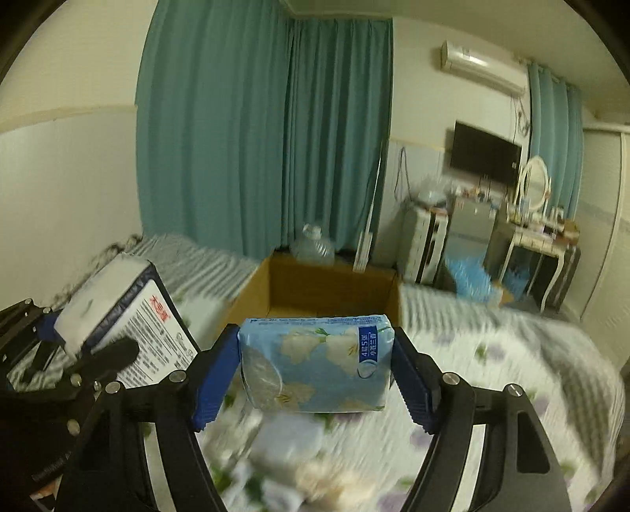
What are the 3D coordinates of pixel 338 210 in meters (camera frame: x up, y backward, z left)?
(0.491, -2.164, -0.221)

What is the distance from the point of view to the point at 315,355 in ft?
0.294

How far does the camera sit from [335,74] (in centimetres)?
165.9

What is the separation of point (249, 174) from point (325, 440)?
1593 mm

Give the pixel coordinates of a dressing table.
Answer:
(539, 236)

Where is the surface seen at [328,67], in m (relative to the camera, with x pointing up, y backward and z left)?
(1.751, -1.646, -0.134)

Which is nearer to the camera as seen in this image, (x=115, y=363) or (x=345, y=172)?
(x=115, y=363)

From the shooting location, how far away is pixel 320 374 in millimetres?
90

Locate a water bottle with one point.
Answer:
(313, 244)

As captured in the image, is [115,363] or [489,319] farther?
[489,319]

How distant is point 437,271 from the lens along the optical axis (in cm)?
172.3

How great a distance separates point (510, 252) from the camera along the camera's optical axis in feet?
4.855

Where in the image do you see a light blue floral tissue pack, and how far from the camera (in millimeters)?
(315,362), 89 millimeters

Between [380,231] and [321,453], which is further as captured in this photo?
[380,231]

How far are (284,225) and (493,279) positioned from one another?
6.604 ft

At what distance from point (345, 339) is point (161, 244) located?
29.43 inches

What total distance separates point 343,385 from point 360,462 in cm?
23.4

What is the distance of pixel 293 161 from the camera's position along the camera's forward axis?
2034 millimetres

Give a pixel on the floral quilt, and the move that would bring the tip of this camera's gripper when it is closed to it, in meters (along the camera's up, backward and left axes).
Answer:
[505, 371], offset (-0.152, -0.169, -0.338)

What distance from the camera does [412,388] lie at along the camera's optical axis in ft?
0.226

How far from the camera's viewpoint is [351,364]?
0.089 metres

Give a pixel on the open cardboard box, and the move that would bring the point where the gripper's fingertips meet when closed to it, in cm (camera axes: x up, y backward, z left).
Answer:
[327, 287], offset (-0.3, -28.0, -2.1)
